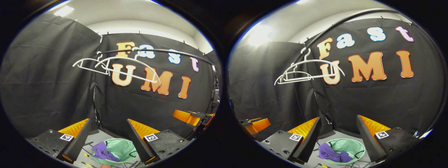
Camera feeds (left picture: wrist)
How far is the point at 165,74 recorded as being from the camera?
27.89 inches

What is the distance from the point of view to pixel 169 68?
0.682 metres

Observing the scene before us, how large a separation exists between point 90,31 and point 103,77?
917mm

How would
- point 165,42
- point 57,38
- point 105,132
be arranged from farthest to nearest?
point 105,132
point 165,42
point 57,38

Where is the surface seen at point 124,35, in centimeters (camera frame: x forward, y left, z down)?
(91.8, -20.4, -86.0)

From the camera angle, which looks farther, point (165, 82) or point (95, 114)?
point (95, 114)

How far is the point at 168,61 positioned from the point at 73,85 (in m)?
1.198

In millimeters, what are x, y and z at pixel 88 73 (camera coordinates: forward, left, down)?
(1000, 331, -174)

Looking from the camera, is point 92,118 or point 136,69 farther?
point 92,118

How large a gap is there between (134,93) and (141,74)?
27.6 centimetres

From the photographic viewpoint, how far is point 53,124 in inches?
20.33

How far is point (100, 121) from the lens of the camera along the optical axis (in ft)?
3.702

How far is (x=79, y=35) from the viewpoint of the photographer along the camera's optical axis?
2.396 ft

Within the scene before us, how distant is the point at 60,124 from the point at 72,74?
0.711 meters

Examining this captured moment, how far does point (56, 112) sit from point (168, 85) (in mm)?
1314

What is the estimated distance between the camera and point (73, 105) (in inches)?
31.83

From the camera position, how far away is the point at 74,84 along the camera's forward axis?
81.1 centimetres

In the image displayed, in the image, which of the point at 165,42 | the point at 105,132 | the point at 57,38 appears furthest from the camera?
the point at 105,132

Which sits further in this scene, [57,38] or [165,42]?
[165,42]

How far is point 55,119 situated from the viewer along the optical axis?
0.552m

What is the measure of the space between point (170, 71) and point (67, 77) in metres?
1.191

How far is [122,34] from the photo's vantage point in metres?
0.928

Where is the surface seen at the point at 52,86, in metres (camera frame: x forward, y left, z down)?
(0.558, 0.585, 0.022)
